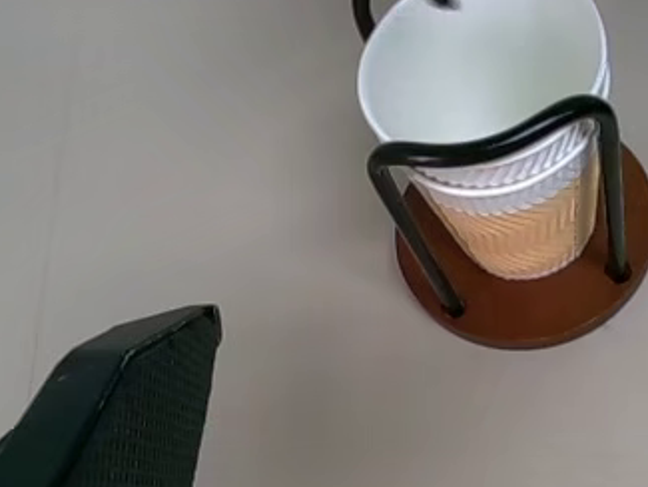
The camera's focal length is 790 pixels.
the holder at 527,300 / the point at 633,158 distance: 7 cm
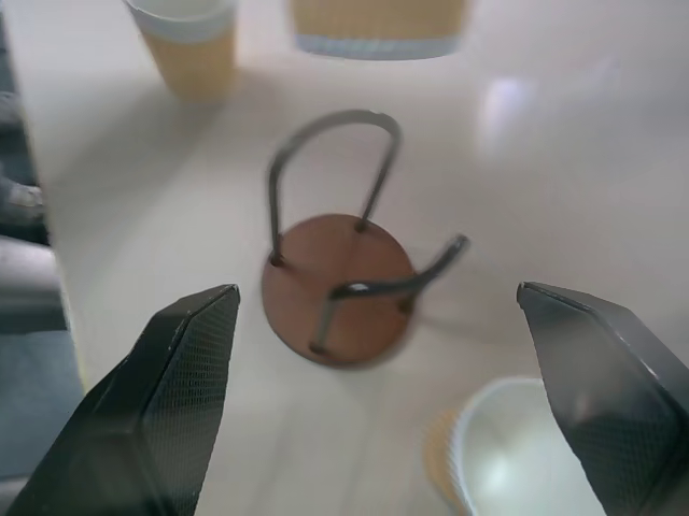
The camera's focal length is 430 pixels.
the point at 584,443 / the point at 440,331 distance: 21 cm
